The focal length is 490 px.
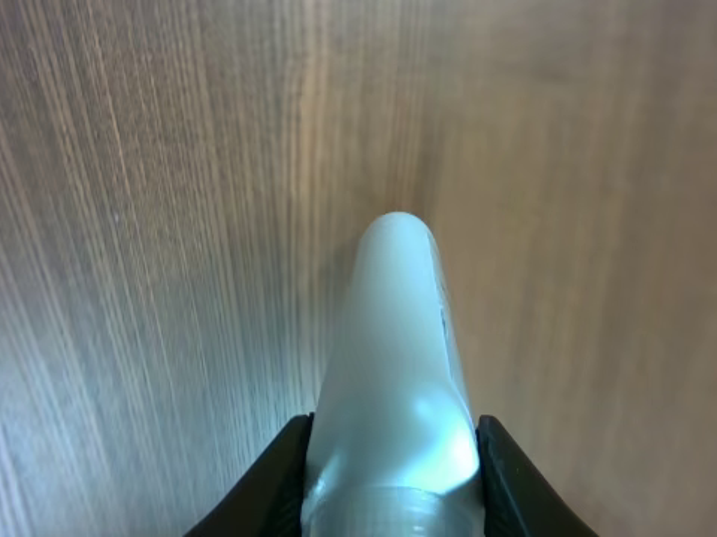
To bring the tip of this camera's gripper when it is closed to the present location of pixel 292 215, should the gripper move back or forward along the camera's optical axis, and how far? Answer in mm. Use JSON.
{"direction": "forward", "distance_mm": 97}

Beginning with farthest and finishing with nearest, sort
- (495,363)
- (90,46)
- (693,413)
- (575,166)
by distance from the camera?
1. (693,413)
2. (495,363)
3. (575,166)
4. (90,46)

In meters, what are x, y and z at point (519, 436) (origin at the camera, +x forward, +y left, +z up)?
(0.249, -0.085, -0.089)

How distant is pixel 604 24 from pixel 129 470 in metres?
0.277

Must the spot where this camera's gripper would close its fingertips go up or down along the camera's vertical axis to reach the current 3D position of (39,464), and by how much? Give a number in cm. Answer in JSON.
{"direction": "down", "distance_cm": 5.3}

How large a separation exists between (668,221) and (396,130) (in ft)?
0.435

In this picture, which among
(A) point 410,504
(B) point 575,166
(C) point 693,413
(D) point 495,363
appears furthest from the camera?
(C) point 693,413

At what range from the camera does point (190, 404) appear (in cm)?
22.0

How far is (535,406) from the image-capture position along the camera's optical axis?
0.243 m

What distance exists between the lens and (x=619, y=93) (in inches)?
7.28

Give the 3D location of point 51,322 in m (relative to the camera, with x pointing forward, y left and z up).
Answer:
(0.199, 0.120, -0.021)

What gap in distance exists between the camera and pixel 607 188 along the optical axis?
0.200 metres

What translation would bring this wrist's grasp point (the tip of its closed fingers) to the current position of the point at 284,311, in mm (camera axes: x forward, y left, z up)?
(112, 37, 16)

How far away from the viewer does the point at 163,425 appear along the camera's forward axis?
22.3 cm

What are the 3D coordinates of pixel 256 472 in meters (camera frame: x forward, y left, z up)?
(0.071, 0.015, -0.030)

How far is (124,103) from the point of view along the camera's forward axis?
17.1cm

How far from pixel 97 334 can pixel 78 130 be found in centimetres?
8.0

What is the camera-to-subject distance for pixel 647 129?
0.192 m

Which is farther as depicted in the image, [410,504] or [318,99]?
[318,99]

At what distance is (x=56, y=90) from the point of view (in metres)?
0.167

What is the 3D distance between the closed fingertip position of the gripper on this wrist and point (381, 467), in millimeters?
22

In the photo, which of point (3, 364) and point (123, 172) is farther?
point (3, 364)

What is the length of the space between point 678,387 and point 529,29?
0.204m

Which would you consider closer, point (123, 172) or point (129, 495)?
point (123, 172)

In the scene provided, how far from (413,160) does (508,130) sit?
4.0cm

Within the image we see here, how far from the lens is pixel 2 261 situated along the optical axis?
18.8 cm

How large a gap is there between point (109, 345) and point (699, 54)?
266 mm
